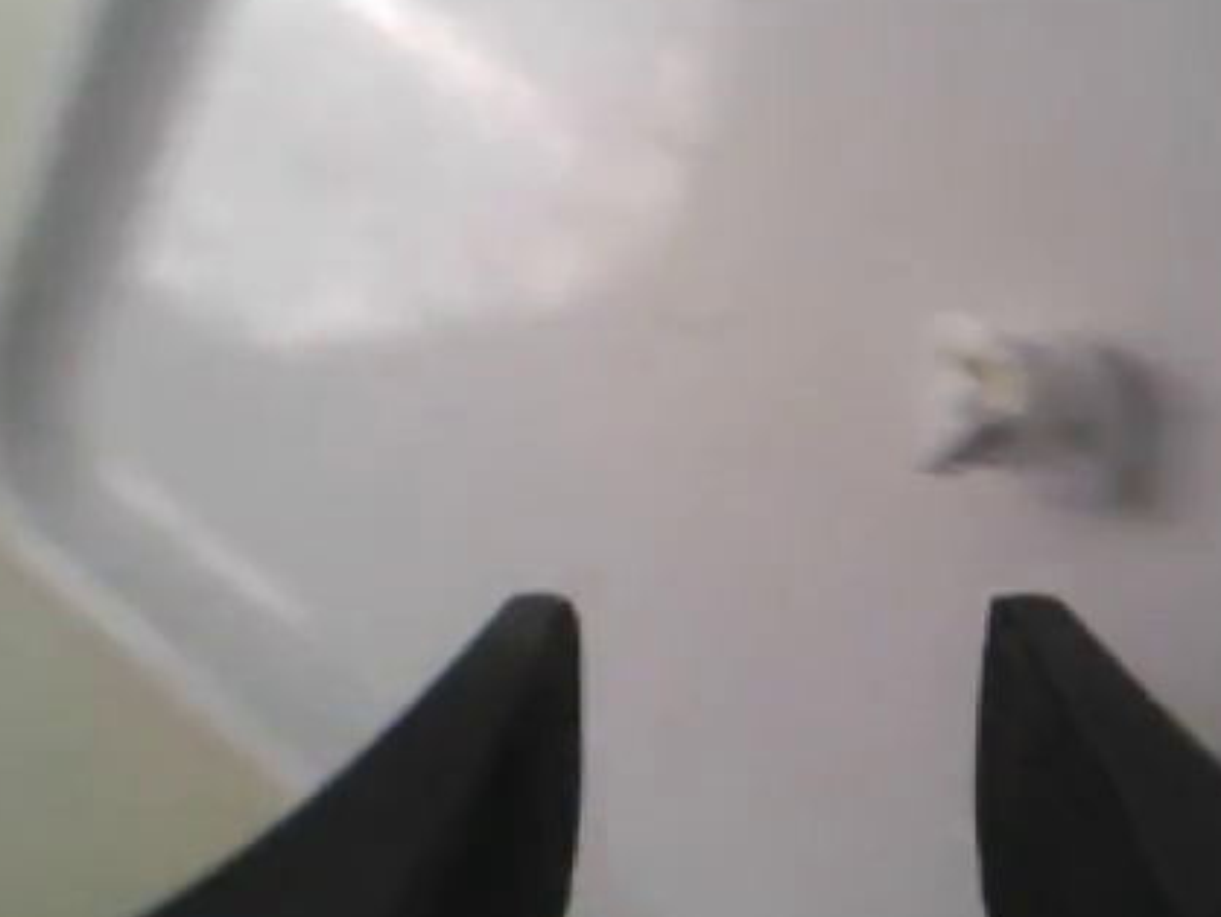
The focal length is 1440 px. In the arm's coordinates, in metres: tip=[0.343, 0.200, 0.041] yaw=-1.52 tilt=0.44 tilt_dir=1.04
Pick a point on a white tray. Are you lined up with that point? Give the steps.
White tray: at (576, 56)
Going straight down, the gripper lands at: (943, 541)
Gap right in the picture ≈ -0.047 m
Gap up in the picture ≈ 0.055 m
Picture right, in the arm's axes = (cos(yaw), sin(yaw)) = (cos(-1.52), sin(-1.52)) = (0.051, -0.999)
Picture up, in the arm's axes = (-sin(yaw), cos(yaw)) = (0.999, 0.051)
Move = gap right × picture right + gap up × picture up = -0.047 × (0.051, -0.999) + 0.055 × (0.999, 0.051) = (0.053, 0.050) m
Goal = tip + move = (0.343, 0.200) + (0.053, 0.050) = (0.396, 0.250) m
Distance to move = √(0.053² + 0.050²) = 0.073 m
Lined up (within 0.02 m)? 0.073 ≥ 0.02, so no
